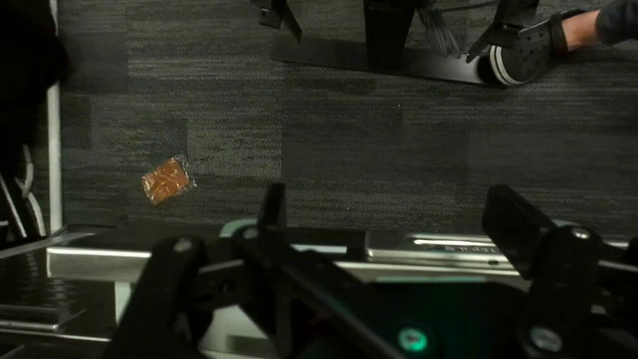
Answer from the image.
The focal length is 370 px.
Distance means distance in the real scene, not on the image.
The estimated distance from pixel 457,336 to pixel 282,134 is 1064 mm.
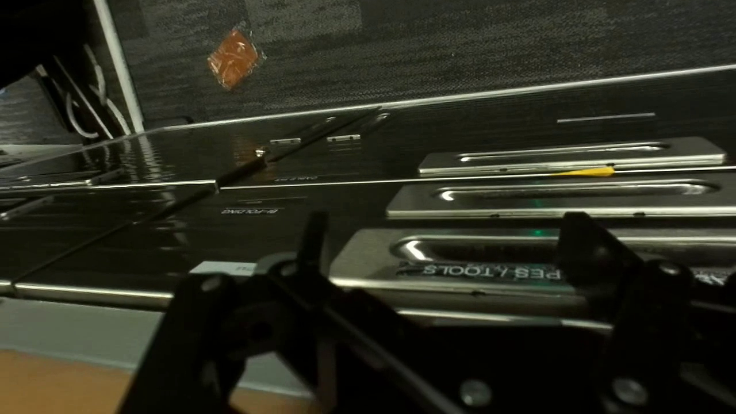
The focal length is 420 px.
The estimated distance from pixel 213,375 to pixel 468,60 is 700 mm.
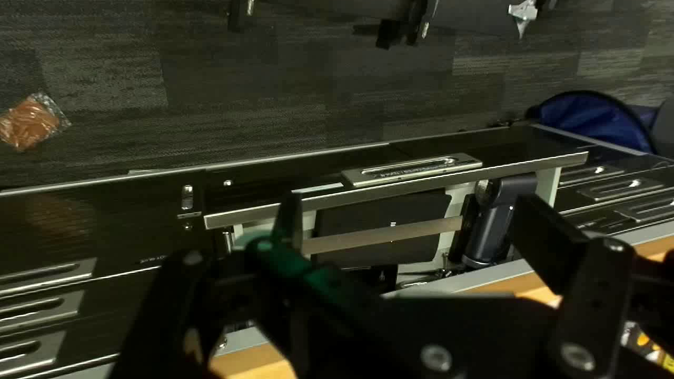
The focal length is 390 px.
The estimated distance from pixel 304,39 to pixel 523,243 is 1234 mm.
